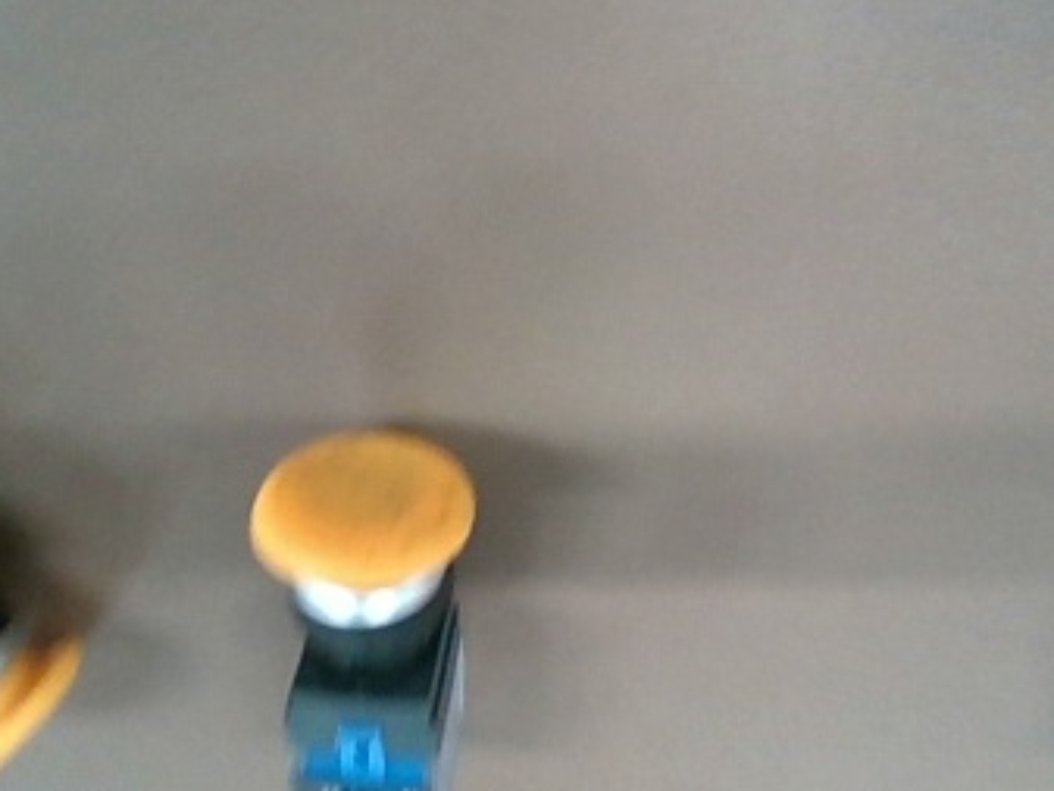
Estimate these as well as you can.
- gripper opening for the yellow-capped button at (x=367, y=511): 38 mm
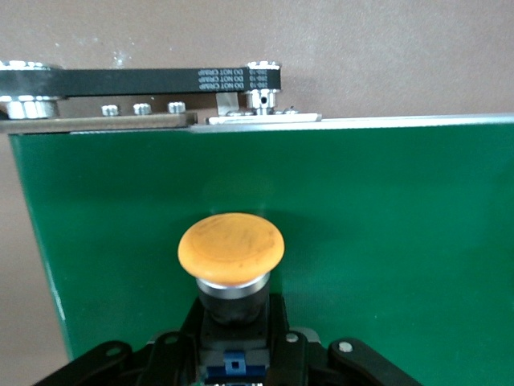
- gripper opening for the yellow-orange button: 40 mm
